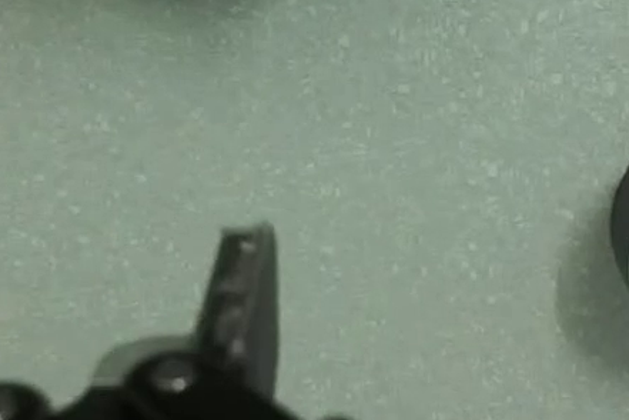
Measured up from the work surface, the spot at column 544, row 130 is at 0.0 inches.
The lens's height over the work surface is 19.8 inches.
